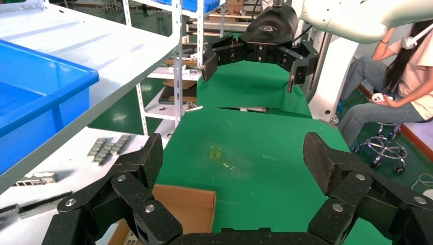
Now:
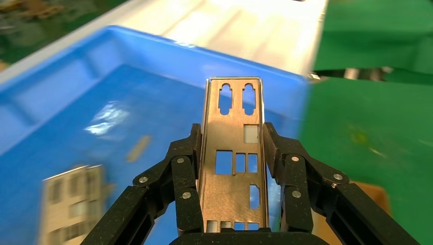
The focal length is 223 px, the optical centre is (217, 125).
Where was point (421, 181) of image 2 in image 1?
[255, 187]
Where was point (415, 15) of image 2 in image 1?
[279, 68]
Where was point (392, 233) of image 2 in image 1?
on the gripper
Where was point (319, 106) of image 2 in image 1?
[189, 130]
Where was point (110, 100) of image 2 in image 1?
out of view
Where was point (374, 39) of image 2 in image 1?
[254, 84]
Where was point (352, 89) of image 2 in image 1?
[220, 116]
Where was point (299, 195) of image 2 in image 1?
on the gripper
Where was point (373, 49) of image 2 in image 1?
[254, 92]
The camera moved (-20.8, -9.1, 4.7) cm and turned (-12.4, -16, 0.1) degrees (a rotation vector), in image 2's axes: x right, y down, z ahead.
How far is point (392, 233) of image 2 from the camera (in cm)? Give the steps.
In image 1: it moves with the camera, so can't triangulate
Estimated depth ≈ 7.8 cm
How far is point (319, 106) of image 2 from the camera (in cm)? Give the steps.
In image 1: (189, 130)
Lens distortion: small
Corrected for the turn = (189, 130) rotated by (12.4, 16, -0.1) degrees = (252, 81)
Parallax in x = 252 - 319 = -67 px
Pixels from centre = 252 - 217 = 35 px
Depth = (focal length · move right - pixels from centre · move ahead) / parallax = (223 · (-20.8) - 35 · 4.7) / (-67) = (-4638.4 - 164.5) / (-67) = -4802.9 / (-67) = 71.7 cm
